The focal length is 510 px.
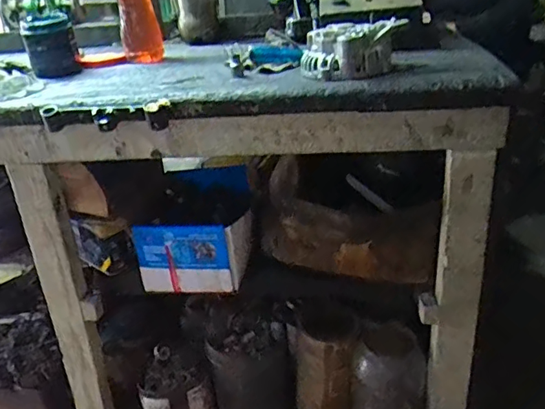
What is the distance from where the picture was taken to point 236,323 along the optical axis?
104.4cm

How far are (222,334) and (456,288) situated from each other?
1.509 feet

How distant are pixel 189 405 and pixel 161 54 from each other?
2.406ft

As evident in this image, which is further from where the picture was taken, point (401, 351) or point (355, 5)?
point (401, 351)

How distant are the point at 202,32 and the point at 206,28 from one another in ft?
0.049

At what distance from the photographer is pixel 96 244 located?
100.9 centimetres

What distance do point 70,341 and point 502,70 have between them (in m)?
0.912

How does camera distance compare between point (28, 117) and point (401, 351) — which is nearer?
point (28, 117)

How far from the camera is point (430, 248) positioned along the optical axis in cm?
93.3

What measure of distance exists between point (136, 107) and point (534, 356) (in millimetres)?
976

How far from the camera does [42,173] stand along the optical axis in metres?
0.874

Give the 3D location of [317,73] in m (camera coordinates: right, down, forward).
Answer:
(0.069, -0.199, 0.779)

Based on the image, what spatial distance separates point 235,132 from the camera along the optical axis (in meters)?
0.810

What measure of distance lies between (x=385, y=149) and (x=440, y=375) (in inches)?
18.49

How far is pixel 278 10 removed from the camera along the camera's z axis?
46.11 inches

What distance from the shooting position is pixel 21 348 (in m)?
1.154

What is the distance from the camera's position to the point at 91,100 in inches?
31.53

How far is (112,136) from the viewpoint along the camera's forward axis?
0.835m

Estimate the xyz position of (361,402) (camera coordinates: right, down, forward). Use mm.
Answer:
(177, 396, 1027)

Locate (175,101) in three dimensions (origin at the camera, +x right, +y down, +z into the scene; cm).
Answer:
(-14.5, -15.3, 76.6)

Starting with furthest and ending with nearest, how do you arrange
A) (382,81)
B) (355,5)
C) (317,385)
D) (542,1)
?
(542,1)
(317,385)
(355,5)
(382,81)

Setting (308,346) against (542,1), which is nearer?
(308,346)

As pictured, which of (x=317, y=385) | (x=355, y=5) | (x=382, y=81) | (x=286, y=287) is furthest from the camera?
(x=286, y=287)
